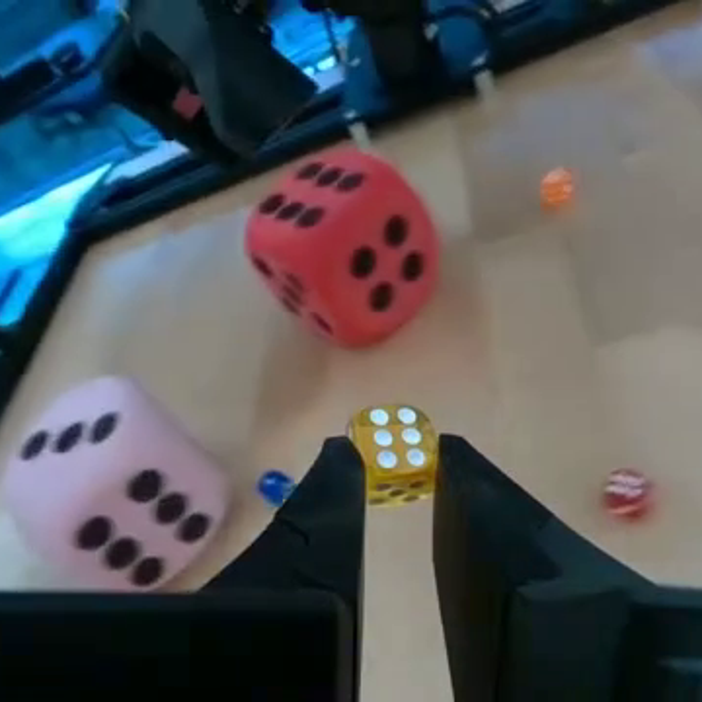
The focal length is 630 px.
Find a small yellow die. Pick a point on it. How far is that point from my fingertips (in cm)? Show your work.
Where the fingertips would meet: at (378, 468), depth ~ 11.0 cm
Small yellow die: at (394, 449), depth ~ 10.7 cm
Forward = object depth - fingertip depth = 10.7 - 11.0 = -0.3 cm
Right of the fingertips ~ 0.3 cm
Down from the fingertips ~ -0.4 cm
Straight-line distance = sqrt(forward**2 + right**2 + down**2) = sqrt((-0.3)**2 + 0.3**2 + (-0.4)**2) = 0.6 cm
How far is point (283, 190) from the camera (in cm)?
34.2
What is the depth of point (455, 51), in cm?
49.3
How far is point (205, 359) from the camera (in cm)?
41.5
